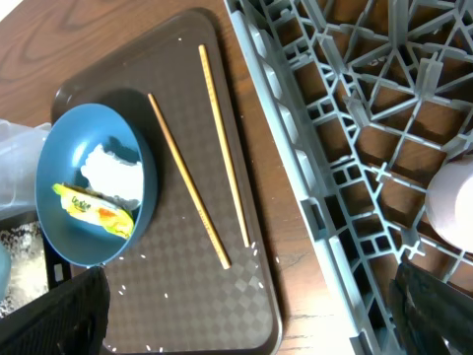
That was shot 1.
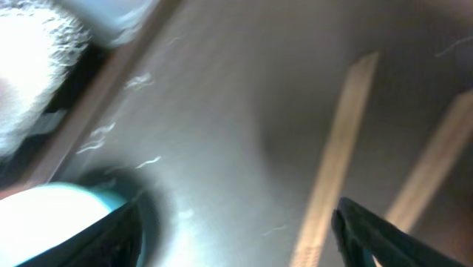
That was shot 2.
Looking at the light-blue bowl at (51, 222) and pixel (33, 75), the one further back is pixel (33, 75).
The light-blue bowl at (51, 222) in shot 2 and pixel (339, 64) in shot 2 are 277 mm apart.
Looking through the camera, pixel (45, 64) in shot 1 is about 521 mm away.
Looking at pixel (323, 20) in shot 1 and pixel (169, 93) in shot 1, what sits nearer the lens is pixel (323, 20) in shot 1.
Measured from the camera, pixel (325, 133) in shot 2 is 207 mm away.
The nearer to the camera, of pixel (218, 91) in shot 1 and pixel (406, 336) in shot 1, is pixel (406, 336) in shot 1.
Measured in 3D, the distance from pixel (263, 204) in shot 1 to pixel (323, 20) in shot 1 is 189 mm.
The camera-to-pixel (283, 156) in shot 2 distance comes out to 208 mm.
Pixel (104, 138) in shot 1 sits 437 mm from the camera.
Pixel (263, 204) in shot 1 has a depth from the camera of 338 mm.
